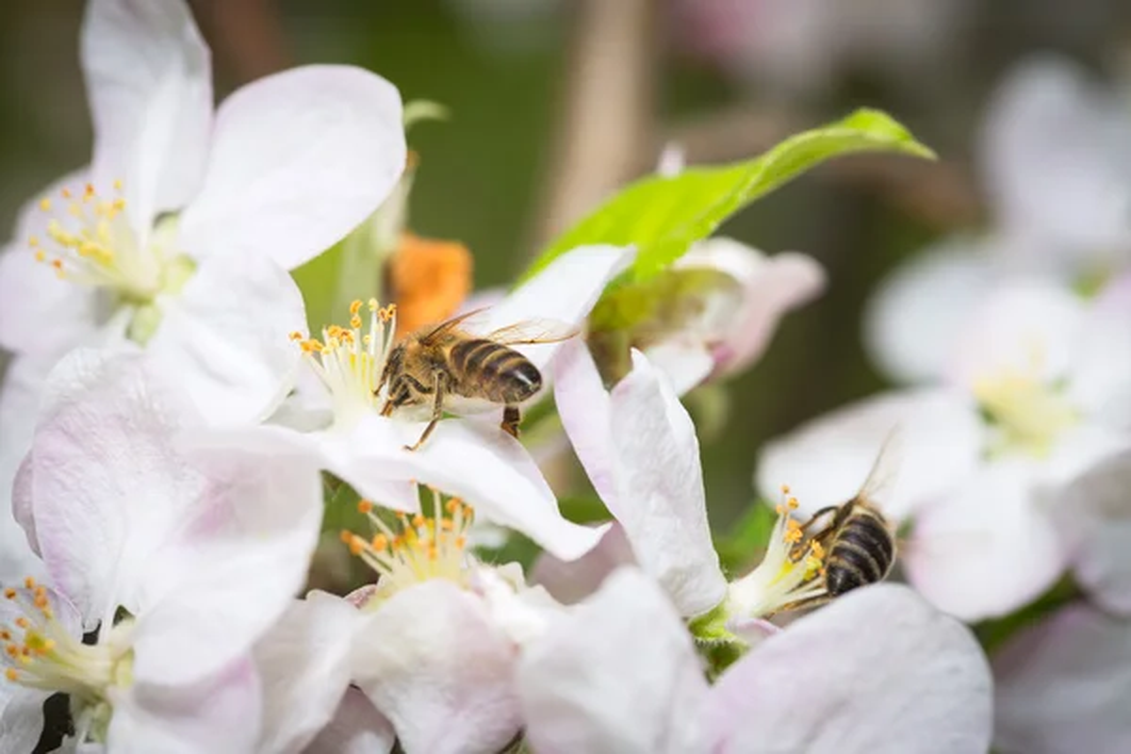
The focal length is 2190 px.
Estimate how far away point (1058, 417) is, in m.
0.21
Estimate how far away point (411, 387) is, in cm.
15.8
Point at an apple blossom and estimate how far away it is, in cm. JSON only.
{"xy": [453, 443], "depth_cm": 15.0}
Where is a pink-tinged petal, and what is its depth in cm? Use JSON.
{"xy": [106, 479], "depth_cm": 14.8}
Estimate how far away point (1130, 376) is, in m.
0.21
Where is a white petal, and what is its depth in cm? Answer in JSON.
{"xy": [664, 491], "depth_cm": 14.3}
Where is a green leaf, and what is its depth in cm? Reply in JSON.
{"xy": [721, 193], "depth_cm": 16.7}
